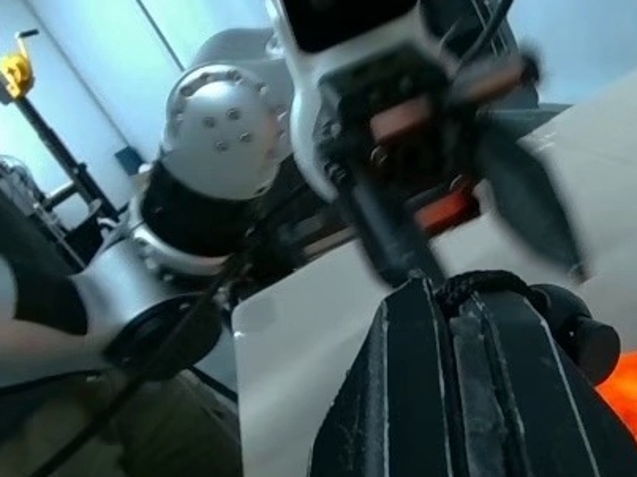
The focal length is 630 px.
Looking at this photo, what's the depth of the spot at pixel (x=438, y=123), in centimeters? 20.3 cm
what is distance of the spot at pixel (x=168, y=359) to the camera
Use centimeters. 35.6 cm
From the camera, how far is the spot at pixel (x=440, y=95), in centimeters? 20.0 cm
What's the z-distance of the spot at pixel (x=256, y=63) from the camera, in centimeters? 27.7 cm
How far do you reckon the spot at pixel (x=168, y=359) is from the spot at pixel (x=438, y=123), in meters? 0.224 m
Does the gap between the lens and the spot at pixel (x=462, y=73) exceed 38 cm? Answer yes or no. no
